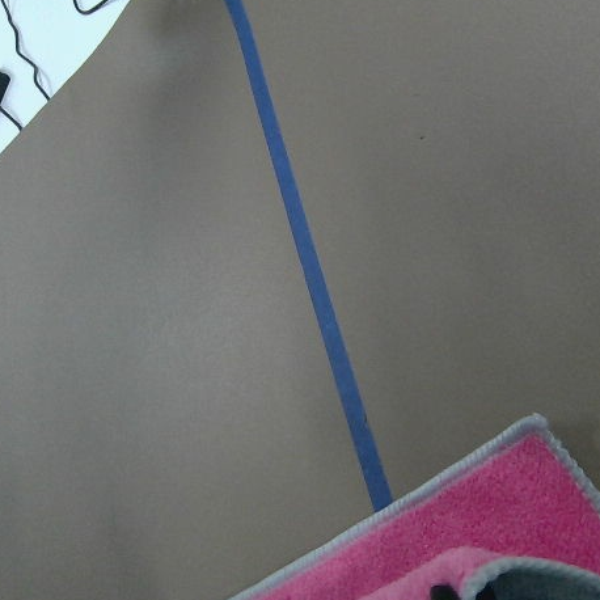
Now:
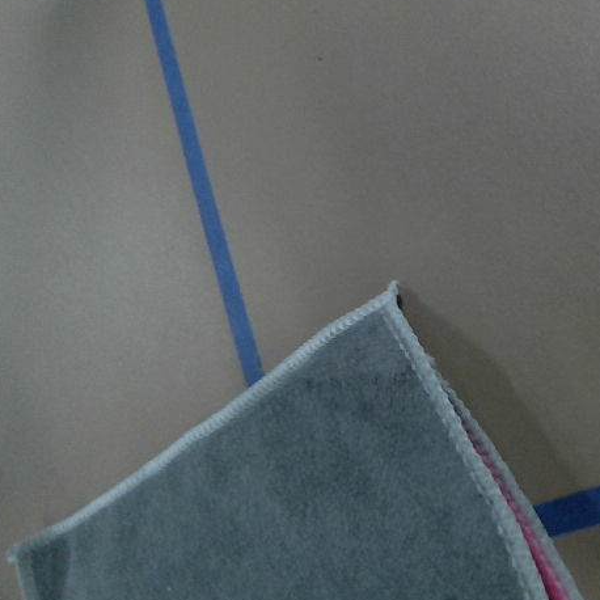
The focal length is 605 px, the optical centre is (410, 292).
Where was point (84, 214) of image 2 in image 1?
[188, 275]
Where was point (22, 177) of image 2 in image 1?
[127, 240]
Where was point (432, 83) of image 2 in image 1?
[533, 160]
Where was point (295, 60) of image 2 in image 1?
[397, 138]
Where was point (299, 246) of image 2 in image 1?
[403, 309]
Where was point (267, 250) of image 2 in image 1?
[371, 312]
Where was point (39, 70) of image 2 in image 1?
[146, 143]
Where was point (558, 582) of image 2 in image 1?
out of view
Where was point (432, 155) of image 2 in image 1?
[535, 226]
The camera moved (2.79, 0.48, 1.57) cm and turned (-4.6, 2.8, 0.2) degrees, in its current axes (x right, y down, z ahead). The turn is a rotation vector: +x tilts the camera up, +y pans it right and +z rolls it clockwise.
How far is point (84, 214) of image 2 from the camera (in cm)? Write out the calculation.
Same point in image 1: (188, 275)
Lens distortion: small
Without the rotation = (188, 275) rotated by (4.6, -2.8, -0.2) degrees = (152, 226)
Parallax in x = 152 - 84 = 68 px
Pixels from centre = 152 - 410 = -258 px
Depth = (focal length · move right - pixels from centre · move ahead) / parallax = (605 · 2.79 - (-258) · 1.57) / 68 = (1687.95 - (-405.06)) / 68 = 2093.01 / 68 = 30.8 cm
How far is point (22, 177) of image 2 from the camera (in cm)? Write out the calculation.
Same point in image 1: (127, 240)
Lens distortion: small
Without the rotation = (127, 240) rotated by (4.6, -2.8, -0.2) degrees = (87, 190)
Parallax in x = 87 - 22 = 65 px
Pixels from centre = 87 - 410 = -323 px
Depth = (focal length · move right - pixels from centre · move ahead) / parallax = (605 · 2.79 - (-323) · 1.57) / 65 = (1687.95 - (-507.11)) / 65 = 2195.06 / 65 = 33.8 cm
